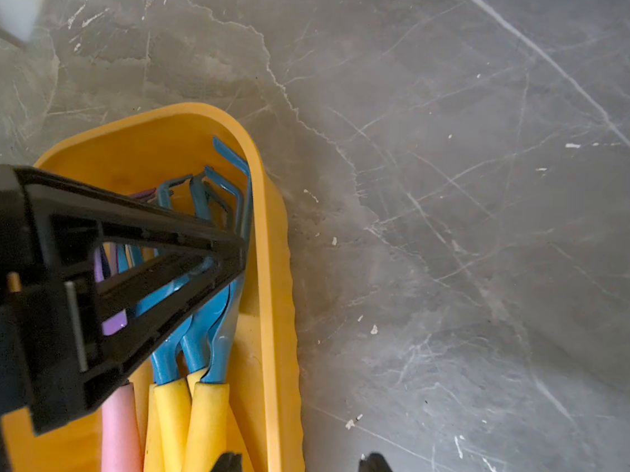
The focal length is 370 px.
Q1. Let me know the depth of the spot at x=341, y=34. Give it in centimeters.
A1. Approx. 25.1 centimeters.

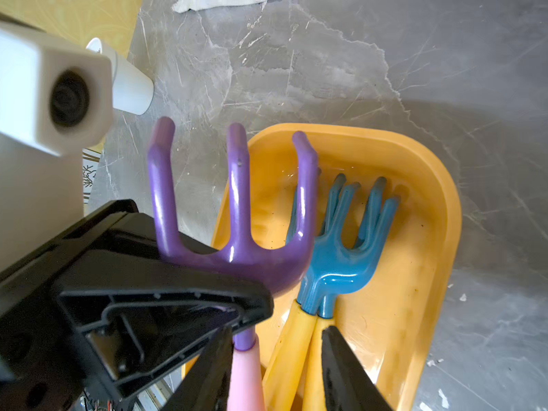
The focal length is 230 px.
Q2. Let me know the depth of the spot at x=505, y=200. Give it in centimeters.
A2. Approx. 15.8 centimeters.

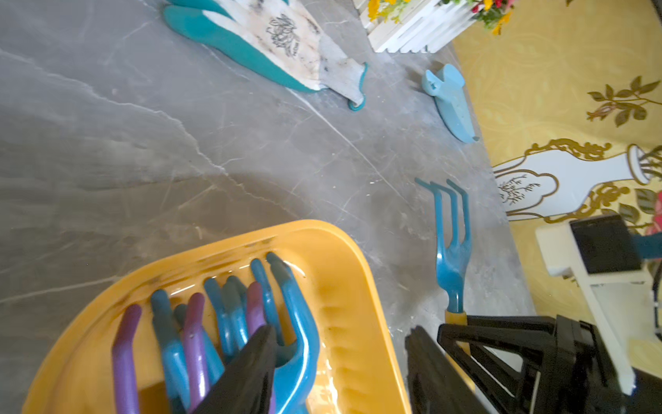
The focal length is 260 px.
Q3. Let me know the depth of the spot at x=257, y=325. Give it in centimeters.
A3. Approx. 15.8 centimeters.

